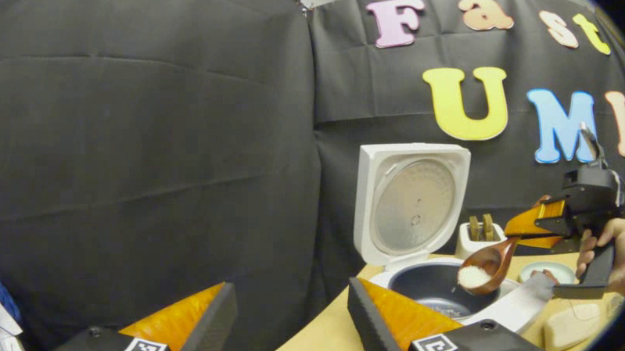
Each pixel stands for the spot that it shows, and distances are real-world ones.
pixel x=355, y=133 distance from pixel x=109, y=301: 114.5 centimetres
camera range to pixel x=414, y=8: 87.2 centimetres
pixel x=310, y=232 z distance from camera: 112.3 centimetres
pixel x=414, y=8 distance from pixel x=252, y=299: 164.1 centimetres
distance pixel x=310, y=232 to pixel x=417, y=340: 107.6 centimetres
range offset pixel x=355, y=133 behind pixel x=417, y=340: 99.5 centimetres
